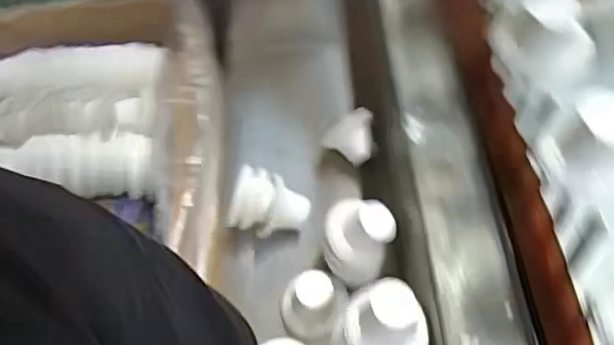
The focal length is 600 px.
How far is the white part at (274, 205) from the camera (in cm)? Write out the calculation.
Edge pixels: (233, 192), (308, 217)
Physical size: about 12.2 cm
Size in the image = sqrt((308 - 233)^2 + (217 - 192)^2) = 79 px
Depth = focal length * physical size / size in the image = 600 * 12.2 / 79 = 92.7 cm
